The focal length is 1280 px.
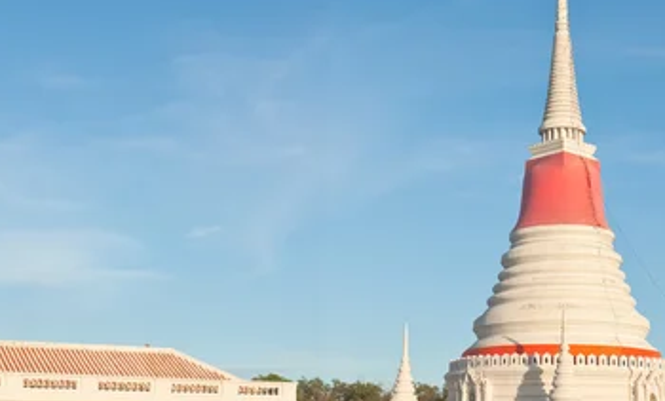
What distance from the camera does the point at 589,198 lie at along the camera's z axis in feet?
203

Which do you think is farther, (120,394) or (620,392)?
(620,392)

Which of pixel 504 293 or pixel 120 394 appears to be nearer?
pixel 120 394

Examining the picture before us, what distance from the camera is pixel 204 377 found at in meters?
49.4

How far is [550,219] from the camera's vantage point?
201 feet

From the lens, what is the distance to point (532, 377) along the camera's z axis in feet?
185

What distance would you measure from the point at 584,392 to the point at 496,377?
173 inches

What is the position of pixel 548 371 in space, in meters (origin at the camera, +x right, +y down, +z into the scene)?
(9.53, 7.57, 56.07)

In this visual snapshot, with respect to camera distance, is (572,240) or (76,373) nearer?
(76,373)

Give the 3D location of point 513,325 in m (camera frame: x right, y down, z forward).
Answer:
(8.36, 5.79, 58.54)

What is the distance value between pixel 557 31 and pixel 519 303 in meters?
15.4

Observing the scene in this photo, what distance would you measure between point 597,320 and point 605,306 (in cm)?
102

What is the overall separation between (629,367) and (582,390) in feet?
10.3

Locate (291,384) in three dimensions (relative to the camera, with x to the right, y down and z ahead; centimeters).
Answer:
(-157, 716, 4998)

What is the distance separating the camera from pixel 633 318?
59.3m

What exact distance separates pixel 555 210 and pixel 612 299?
5.30 metres

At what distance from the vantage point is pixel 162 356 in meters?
50.9

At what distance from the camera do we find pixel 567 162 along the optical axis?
6224 centimetres

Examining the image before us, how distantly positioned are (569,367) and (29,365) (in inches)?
847

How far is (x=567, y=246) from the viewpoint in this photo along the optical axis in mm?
59949

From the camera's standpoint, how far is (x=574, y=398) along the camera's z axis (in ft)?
171
